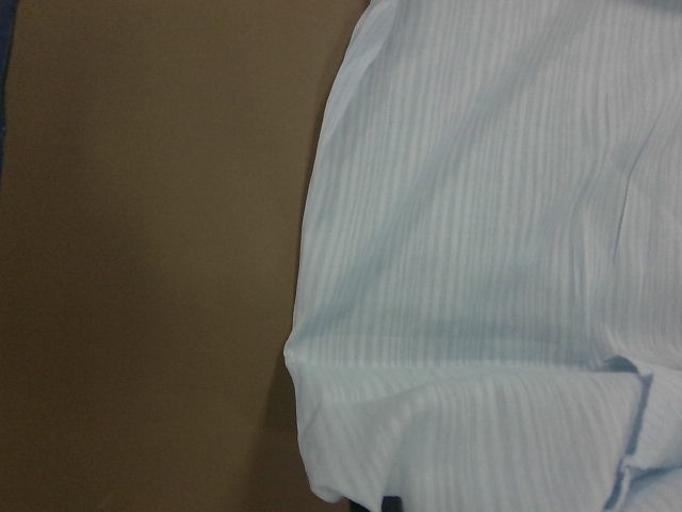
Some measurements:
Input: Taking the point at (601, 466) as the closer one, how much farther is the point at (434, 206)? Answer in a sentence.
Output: The point at (434, 206) is 38 mm farther back.
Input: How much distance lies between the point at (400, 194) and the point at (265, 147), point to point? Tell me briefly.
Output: Close to 70 mm.
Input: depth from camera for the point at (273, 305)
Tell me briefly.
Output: 238 mm, roughly.
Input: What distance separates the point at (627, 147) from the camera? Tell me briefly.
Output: Roughly 257 mm from the viewpoint.
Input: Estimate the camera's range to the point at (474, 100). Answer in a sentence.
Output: I'd say 252 mm.
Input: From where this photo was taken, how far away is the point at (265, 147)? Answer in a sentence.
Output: That's 244 mm.
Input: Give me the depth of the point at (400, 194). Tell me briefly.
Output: Close to 246 mm.
